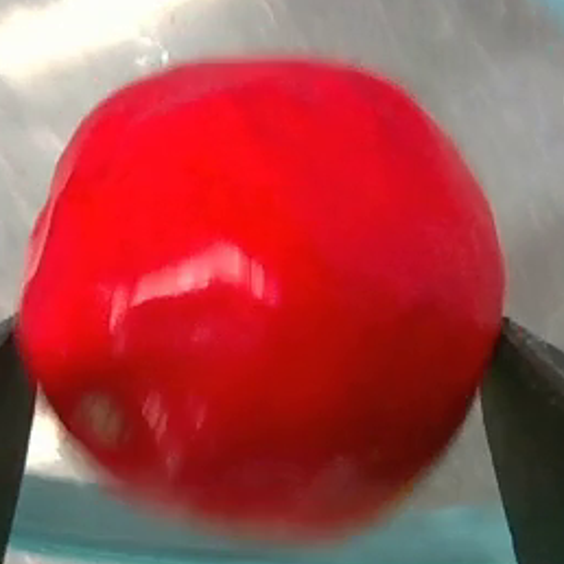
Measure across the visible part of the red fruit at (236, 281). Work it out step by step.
Real size ~ 7.3 cm
Edges: (40, 218), (486, 362)
Size in pixels = sqrt((486 - 40)**2 + (362 - 218)**2) = 469 px
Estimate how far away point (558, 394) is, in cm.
11.0
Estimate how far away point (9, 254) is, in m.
0.259
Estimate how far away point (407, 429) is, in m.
0.124
